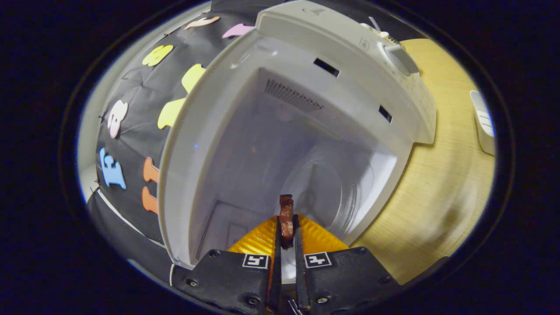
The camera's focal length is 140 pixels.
The surface at (186, 74) sits 411 mm from the camera.
Straight-line distance, the surface at (348, 124) to the surface at (370, 140): 36 mm.
Going straight from the surface at (365, 129) to the surface at (384, 237) covers 163 mm.
The surface at (186, 74) and the surface at (293, 76) are 678 mm apart.
The camera is separated from the surface at (293, 76) by 89 mm.
The range from the camera to the surface at (384, 237) is 122 mm.
The z-distance from the camera to the surface at (365, 129) is 118 mm.
The surface at (370, 140) is at a depth of 136 mm.
